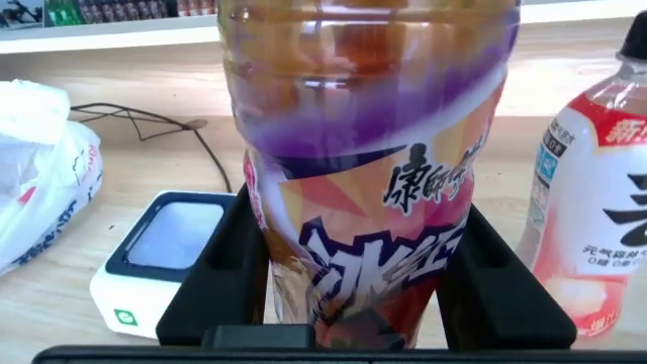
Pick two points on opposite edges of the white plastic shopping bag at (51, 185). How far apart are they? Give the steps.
Real span ≈ 19.6 cm
Endpoints: (51, 88), (51, 244)
Span in the image = 244 - 88 = 156 px
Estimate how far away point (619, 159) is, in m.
0.140
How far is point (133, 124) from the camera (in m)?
0.601
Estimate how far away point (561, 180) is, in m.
0.162
